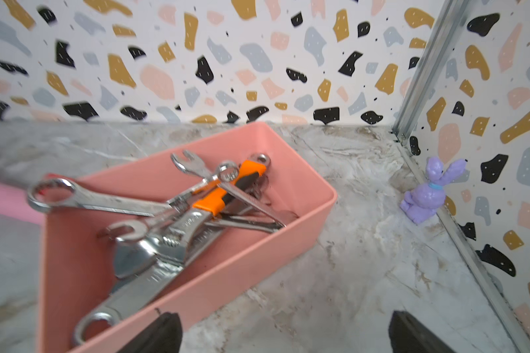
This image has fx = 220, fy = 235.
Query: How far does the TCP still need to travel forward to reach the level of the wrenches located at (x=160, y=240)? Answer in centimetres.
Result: 9.9cm
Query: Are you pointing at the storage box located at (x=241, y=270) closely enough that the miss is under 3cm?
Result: no
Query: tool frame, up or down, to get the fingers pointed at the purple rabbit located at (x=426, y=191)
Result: down
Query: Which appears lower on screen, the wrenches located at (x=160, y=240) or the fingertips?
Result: the fingertips
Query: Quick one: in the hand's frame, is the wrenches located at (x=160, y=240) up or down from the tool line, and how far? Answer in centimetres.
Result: down by 3.4cm
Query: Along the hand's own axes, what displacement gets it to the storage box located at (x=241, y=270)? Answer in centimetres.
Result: left by 4.1cm; down by 5.1cm; forward by 8.2cm
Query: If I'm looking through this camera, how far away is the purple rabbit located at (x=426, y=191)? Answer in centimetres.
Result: 27.3cm
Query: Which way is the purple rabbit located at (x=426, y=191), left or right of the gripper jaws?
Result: right
